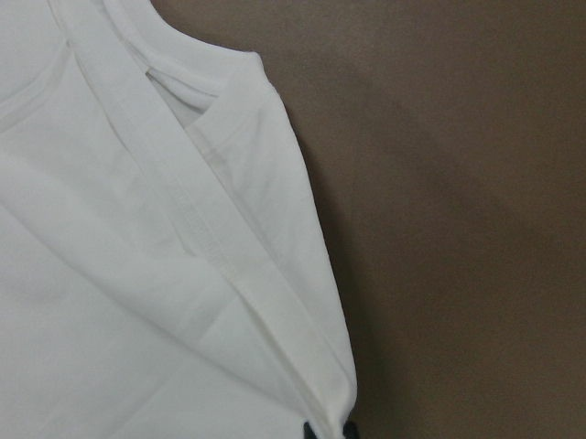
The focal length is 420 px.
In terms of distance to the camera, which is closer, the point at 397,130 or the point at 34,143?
the point at 397,130

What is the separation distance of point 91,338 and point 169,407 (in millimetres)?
68

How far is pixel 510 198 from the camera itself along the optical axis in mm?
210

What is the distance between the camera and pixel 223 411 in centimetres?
20.8

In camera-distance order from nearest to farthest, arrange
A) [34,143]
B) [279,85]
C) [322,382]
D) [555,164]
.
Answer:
[322,382], [555,164], [279,85], [34,143]

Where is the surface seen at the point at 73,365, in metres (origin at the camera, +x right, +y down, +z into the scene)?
(-0.137, 0.091, 0.262)

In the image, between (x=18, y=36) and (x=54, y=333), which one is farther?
(x=18, y=36)

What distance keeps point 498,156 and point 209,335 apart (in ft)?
0.568

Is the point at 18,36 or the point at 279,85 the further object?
the point at 18,36

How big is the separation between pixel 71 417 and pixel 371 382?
0.185 m

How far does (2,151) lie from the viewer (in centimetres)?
27.8

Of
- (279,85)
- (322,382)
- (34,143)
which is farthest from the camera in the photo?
(34,143)

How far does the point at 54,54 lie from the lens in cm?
27.9

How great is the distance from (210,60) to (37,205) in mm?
142

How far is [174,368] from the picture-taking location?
23.7 cm

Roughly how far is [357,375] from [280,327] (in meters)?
0.076

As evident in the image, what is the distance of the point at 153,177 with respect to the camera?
9.66 inches

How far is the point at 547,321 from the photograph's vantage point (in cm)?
20.3

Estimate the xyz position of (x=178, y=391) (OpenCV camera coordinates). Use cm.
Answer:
(-6.4, 9.6, 23.4)

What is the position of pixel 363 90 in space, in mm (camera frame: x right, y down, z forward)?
(38, -71, 234)

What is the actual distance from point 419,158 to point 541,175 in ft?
0.191

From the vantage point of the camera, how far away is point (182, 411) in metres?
0.229

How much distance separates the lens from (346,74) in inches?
9.33
